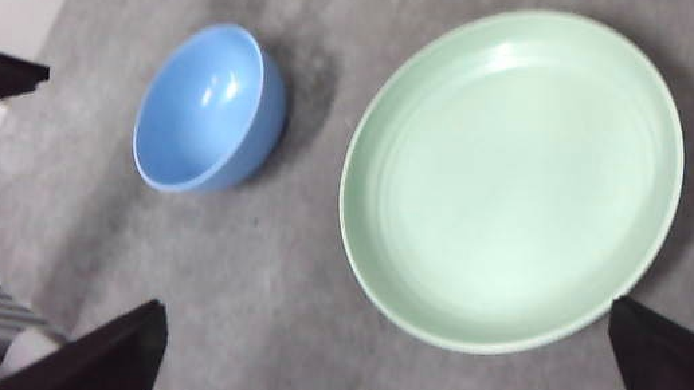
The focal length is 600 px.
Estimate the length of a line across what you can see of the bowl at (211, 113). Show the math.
Real span: about 13.2 cm
Opposite edges: (158, 190), (260, 48)
Span in the image = sqrt((260 - 158)^2 + (190 - 48)^2) = 175 px
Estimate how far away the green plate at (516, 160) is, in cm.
32.0
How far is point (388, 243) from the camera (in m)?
0.371
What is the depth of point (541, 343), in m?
0.292
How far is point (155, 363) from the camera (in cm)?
11.8
